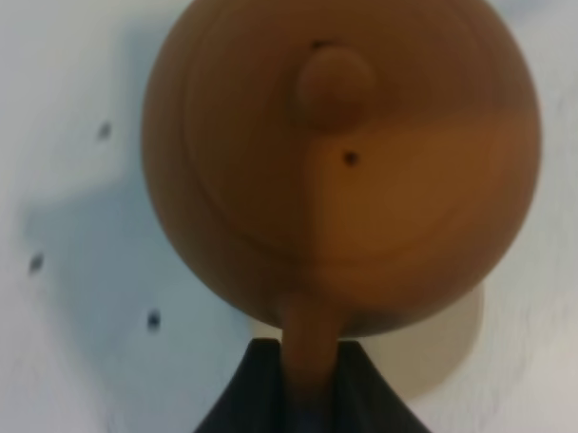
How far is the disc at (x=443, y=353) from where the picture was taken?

260 mm

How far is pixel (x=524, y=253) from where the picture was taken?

257 mm

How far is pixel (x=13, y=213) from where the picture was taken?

304 mm

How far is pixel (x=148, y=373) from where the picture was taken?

275 mm

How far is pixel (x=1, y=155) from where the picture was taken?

314 mm

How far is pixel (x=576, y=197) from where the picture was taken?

255 mm

